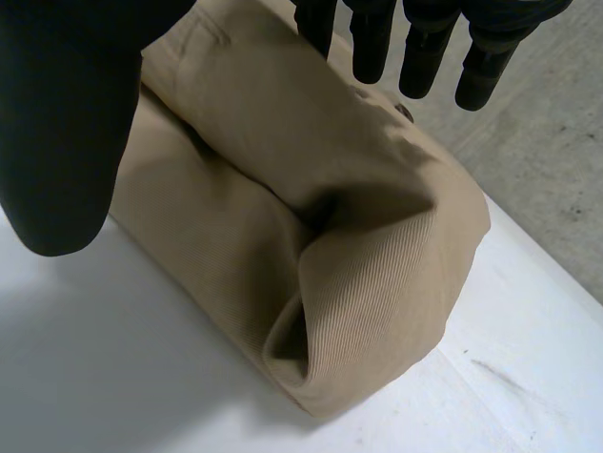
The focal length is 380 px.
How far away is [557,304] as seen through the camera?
41.0 centimetres

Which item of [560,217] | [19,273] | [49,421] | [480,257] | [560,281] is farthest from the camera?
[560,217]

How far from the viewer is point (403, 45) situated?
0.739 m

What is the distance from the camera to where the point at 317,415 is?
0.126 metres

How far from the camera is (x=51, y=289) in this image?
0.369ft

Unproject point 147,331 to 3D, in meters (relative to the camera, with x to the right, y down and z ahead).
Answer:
(-0.048, 0.033, 0.117)

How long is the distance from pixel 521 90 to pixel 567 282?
0.323 meters

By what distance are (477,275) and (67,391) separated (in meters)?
0.302

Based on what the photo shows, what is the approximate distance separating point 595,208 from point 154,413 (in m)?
0.702

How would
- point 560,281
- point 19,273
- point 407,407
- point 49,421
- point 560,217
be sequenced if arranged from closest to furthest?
1. point 49,421
2. point 19,273
3. point 407,407
4. point 560,281
5. point 560,217

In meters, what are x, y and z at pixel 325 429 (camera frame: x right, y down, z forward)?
(0.008, 0.068, 0.125)

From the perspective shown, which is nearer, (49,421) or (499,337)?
(49,421)

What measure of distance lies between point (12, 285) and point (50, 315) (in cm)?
1.4

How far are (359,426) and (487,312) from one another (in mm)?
178

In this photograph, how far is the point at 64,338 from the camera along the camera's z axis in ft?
0.335

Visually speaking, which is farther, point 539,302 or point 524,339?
point 539,302

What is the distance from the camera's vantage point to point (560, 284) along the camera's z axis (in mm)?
498

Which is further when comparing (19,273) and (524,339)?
(524,339)

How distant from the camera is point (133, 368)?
4.17 inches

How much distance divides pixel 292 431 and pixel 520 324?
0.249 meters

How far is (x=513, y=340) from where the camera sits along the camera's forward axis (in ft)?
0.870

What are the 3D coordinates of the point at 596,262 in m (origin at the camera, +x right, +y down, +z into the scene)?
(0.467, 0.057, 0.593)

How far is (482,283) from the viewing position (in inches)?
12.10
